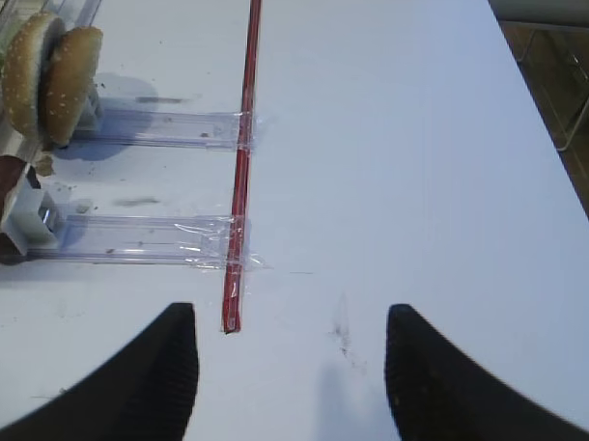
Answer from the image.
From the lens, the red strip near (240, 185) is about 36.2 centimeters away.
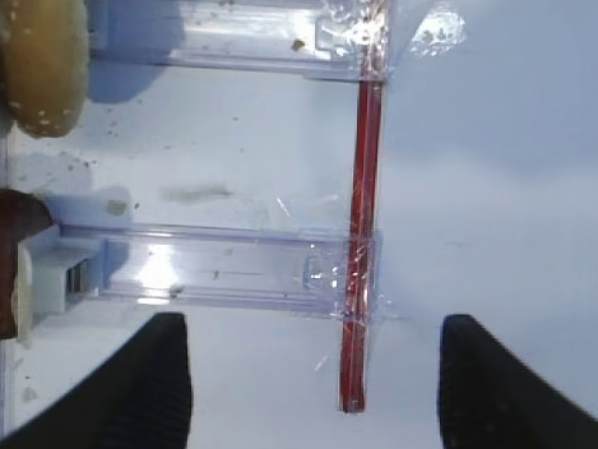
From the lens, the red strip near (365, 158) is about 27.6 centimeters away.
